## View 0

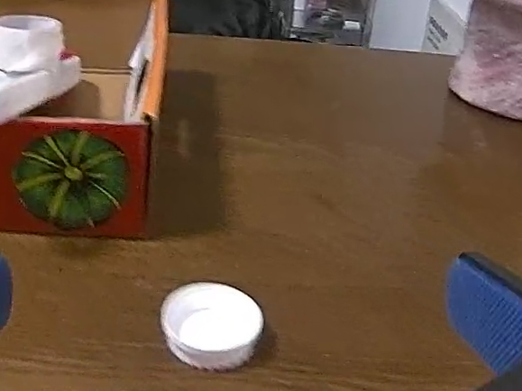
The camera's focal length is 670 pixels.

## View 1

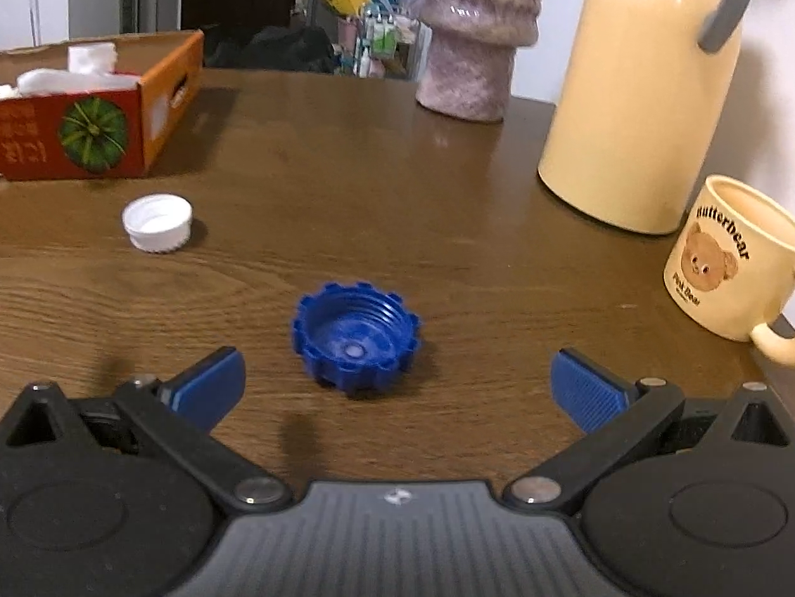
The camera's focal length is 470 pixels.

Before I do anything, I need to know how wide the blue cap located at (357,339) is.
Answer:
Approx. 0.053 metres
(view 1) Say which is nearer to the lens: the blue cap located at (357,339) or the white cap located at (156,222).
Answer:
The blue cap
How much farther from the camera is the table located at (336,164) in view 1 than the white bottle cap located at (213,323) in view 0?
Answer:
0.096 metres
